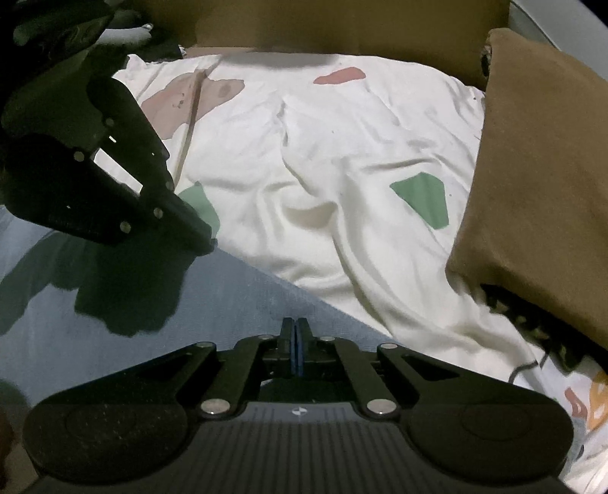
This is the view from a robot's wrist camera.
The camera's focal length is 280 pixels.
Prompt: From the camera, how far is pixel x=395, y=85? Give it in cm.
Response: 29.9 centimeters

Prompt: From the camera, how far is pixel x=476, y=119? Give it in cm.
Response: 25.4 centimeters

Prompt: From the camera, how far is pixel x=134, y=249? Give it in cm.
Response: 19.7 centimeters

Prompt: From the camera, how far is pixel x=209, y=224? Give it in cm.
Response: 21.1 centimeters

